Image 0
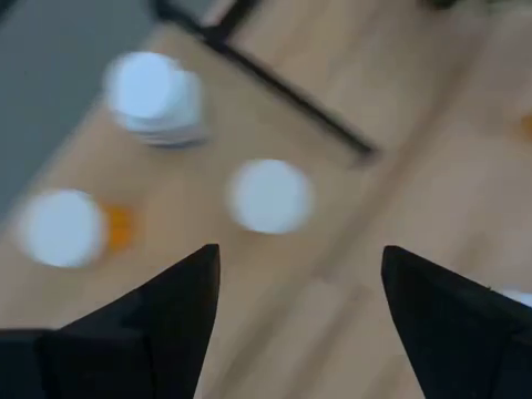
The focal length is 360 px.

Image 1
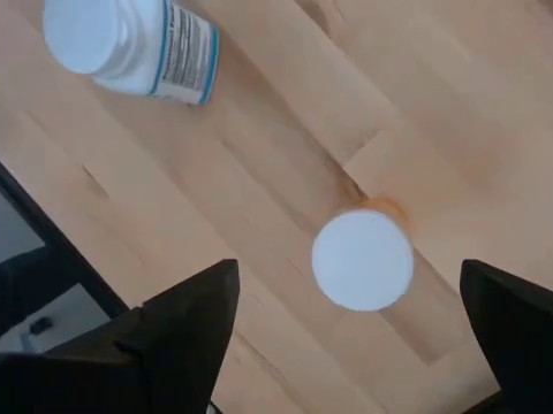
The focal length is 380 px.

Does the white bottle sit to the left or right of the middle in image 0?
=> left
